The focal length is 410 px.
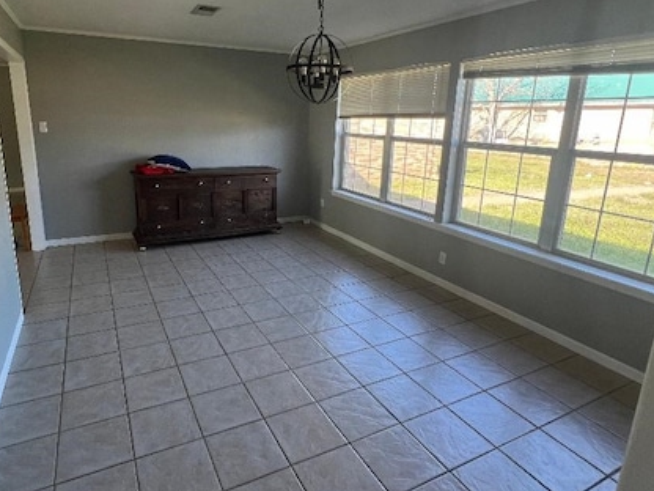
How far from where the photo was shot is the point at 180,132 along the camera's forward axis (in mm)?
4682

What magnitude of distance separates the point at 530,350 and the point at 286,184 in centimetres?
366

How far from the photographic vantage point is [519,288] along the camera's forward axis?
327cm

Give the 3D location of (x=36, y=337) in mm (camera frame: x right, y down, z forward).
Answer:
(-1963, 613, 2616)

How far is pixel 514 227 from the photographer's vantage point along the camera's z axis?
3351 mm

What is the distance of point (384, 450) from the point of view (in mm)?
2015

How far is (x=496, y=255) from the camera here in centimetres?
339

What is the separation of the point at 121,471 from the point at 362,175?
3.90m

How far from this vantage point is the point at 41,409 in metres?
2.03

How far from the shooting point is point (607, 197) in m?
2.78

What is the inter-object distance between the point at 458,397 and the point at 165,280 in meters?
2.53

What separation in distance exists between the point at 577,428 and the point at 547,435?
0.19m

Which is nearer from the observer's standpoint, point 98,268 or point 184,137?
point 98,268

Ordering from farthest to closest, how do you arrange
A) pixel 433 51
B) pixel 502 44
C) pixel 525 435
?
pixel 433 51 > pixel 502 44 > pixel 525 435

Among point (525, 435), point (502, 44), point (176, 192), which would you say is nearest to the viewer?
point (525, 435)

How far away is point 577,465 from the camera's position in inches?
81.2

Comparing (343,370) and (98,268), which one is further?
(98,268)

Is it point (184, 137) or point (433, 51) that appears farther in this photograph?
point (184, 137)

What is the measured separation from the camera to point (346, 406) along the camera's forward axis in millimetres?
2270

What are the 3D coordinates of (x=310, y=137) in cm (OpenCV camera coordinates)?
(-26, -152, 559)

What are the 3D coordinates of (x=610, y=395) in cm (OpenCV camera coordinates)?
(156, 82, 256)

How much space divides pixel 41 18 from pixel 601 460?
505cm

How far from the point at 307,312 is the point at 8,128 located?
4924 mm
